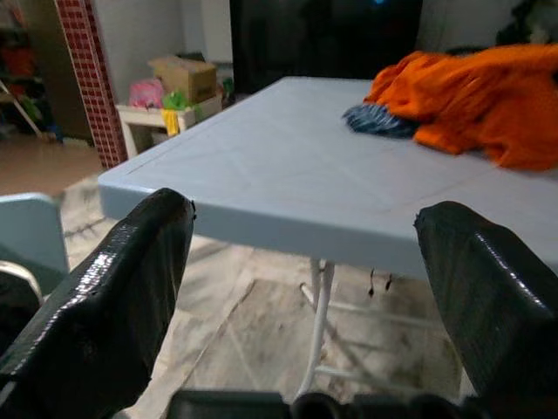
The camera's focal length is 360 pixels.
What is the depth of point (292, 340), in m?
1.10
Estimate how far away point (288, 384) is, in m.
0.97
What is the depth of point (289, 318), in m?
1.19
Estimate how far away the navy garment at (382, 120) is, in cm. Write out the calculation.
True size: about 10.6 cm
Endpoints: (344, 114), (418, 126)
Apparent size = sqrt((418 - 344)^2 + (126 - 114)^2) = 75 px
Depth = focal length * true size / apparent size = 360 * 10.6 / 75 = 50.9 cm
